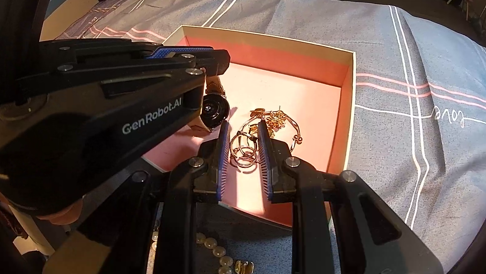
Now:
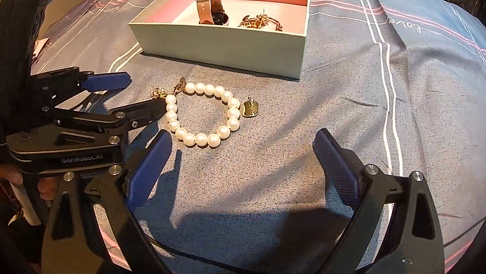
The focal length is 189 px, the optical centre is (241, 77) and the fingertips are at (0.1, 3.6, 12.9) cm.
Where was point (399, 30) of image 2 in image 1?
[444, 133]
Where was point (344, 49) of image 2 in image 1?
[377, 180]
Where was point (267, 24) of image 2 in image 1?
[283, 125]
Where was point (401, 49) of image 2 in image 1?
[440, 174]
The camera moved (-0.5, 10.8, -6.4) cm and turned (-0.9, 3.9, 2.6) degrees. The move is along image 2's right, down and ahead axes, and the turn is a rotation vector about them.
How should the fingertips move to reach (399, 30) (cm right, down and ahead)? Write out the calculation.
Same point in image 1: (444, 133)
Lens distortion: too large to triangulate
Estimated depth ≈ 17.7 cm
Right of the camera ≈ 20.9 cm
Down from the camera ≈ -6.2 cm
From the fingertips = (right, down, depth) − fingertips = (20.9, -6.2, 17.7) − (0.1, 3.6, 12.9) = (20.8, -9.8, 4.8) cm
Between the fingers? no
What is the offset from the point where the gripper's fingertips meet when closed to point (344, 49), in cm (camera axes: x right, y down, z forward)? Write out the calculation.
Same point in image 1: (377, 180)
Lens distortion: too large to triangulate
Estimated depth ≈ 18.0 cm
Right of the camera ≈ 11.2 cm
Down from the camera ≈ -3.0 cm
From the fingertips = (right, down, depth) − fingertips = (11.2, -3.0, 18.0) − (0.1, 3.6, 12.9) = (11.1, -6.6, 5.1) cm
Between the fingers? no
